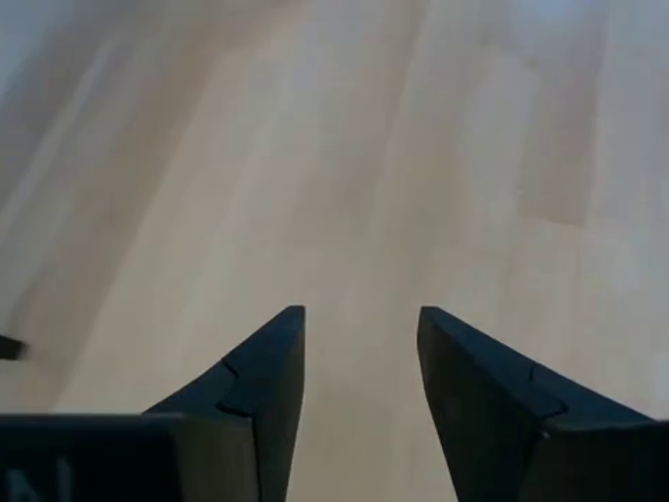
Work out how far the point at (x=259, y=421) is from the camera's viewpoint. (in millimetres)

63 millimetres.

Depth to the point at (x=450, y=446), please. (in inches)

3.4 inches.

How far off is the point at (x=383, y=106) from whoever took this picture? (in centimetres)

33.1 centimetres.

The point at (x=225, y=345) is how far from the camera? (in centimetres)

26.9 centimetres.

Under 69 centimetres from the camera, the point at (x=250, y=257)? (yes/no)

Yes.

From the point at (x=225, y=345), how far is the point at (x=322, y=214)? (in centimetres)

10.5 centimetres.

